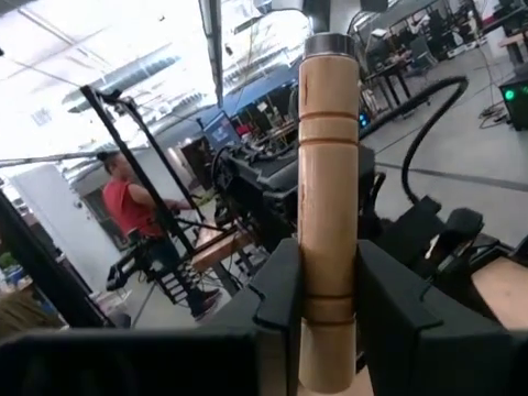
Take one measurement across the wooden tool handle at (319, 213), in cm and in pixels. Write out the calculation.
Real size ≈ 1.6 cm
Edge pixels: (298, 213), (357, 213)
Apparent size = 357 − 298 = 59 px
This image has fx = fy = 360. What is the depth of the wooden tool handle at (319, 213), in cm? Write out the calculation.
Distance = focal length × real size ÷ apparent size = 360 × 1.6 ÷ 59 = 9.8 cm
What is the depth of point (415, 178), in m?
3.915
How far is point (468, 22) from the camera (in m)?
5.099
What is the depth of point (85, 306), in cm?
60.3
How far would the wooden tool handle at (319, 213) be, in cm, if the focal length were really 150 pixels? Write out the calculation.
Distance = focal length × real size ÷ apparent size = 150 × 1.6 ÷ 59 = 4.1 cm
